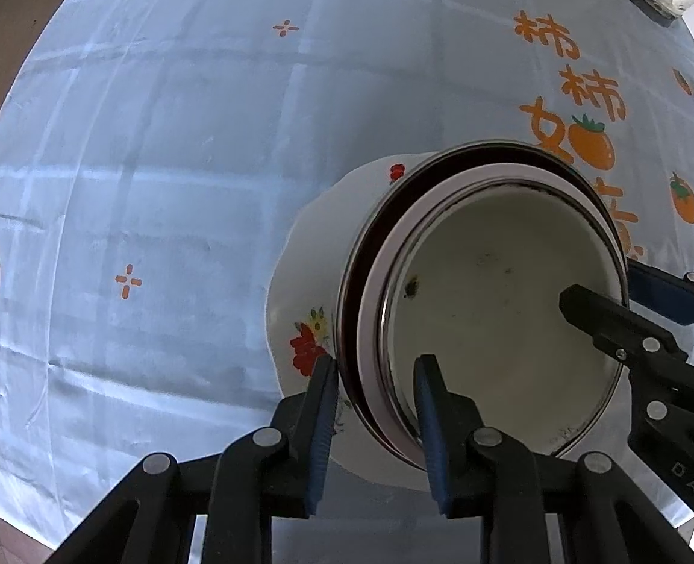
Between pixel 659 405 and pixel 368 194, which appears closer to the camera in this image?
pixel 659 405

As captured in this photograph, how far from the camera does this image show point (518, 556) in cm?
4.3

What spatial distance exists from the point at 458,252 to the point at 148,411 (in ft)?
0.658

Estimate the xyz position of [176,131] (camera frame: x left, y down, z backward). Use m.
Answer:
(0.119, -0.102, -0.221)

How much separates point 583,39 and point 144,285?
0.471 m

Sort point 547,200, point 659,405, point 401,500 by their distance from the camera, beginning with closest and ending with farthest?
1. point 659,405
2. point 547,200
3. point 401,500

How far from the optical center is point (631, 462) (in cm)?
22.1

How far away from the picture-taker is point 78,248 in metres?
0.204

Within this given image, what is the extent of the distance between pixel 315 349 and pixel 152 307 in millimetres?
109

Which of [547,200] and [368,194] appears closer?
[547,200]

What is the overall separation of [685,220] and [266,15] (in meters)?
0.448

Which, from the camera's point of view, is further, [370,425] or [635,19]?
[635,19]

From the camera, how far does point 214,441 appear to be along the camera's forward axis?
0.198 metres

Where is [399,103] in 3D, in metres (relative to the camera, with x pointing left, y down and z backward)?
(-0.036, -0.126, -0.239)

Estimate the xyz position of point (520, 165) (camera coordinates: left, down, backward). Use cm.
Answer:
(-6.1, -4.1, -11.5)

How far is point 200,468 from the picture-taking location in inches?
2.96

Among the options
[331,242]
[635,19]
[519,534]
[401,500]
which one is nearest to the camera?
[519,534]

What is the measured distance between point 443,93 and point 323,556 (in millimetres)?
336

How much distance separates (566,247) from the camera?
13.5cm

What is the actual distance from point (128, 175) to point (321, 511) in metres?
0.251

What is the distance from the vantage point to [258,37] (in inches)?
9.30

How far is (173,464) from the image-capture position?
0.071 m

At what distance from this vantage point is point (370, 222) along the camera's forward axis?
0.111 metres
